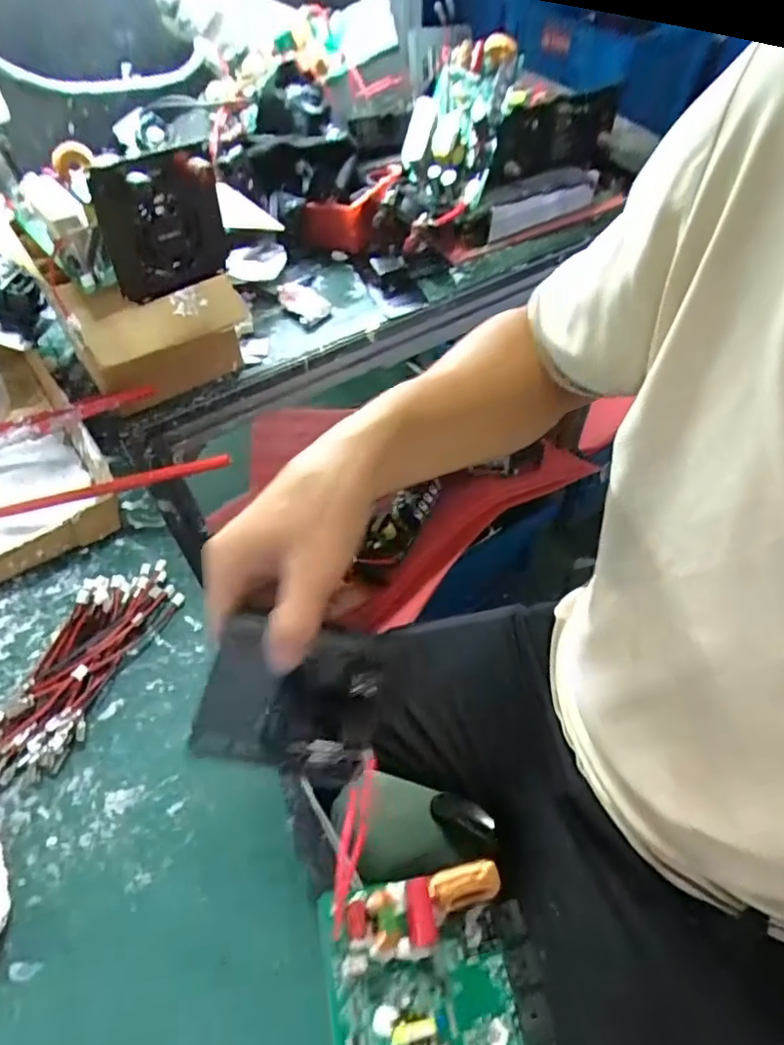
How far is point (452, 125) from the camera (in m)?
0.673
